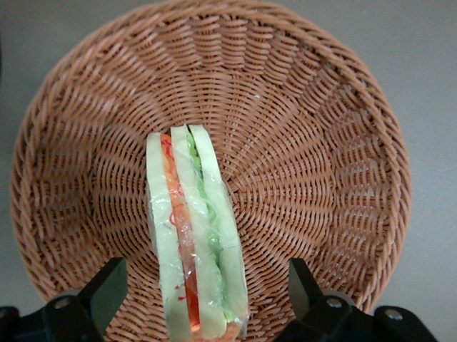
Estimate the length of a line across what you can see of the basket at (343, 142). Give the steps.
Physical size: about 28.9 cm
Edges: (12, 171), (410, 171)
Apparent size = 410 - 12 = 398 px
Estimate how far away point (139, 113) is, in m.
0.232
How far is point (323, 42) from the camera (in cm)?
19.2
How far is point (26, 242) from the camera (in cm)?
20.0
